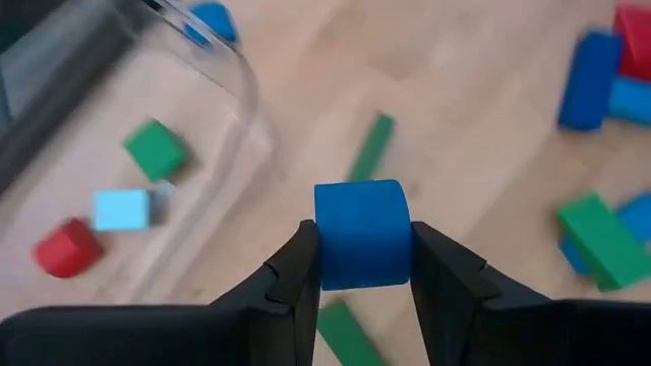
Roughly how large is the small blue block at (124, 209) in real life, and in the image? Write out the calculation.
Physical size ≈ 3.8 cm
Edge pixels: (95, 211), (150, 209)
Size in pixels = sqrt((150 - 95)^2 + (211 - 209)^2) = 55 px
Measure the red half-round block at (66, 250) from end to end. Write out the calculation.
Physical size ≈ 3.6 cm
Edge pixels: (52, 232), (83, 271)
Size in pixels = sqrt((83 - 52)^2 + (271 - 232)^2) = 50 px
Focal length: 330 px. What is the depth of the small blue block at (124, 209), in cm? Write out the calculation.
Distance = focal length * physical size / size in pixels = 330 * 3.8 / 55 = 22.8 cm
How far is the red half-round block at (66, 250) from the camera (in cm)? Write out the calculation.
Distance = focal length * physical size / size in pixels = 330 * 3.6 / 50 = 23.8 cm
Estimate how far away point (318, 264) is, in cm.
9.3
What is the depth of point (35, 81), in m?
0.252
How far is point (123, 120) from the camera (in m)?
0.265
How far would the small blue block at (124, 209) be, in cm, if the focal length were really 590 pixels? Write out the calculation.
Distance = focal length * physical size / size in pixels = 590 * 3.8 / 55 = 40.8 cm
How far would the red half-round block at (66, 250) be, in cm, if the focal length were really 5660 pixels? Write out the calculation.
Distance = focal length * physical size / size in pixels = 5660 * 3.6 / 50 = 407.5 cm
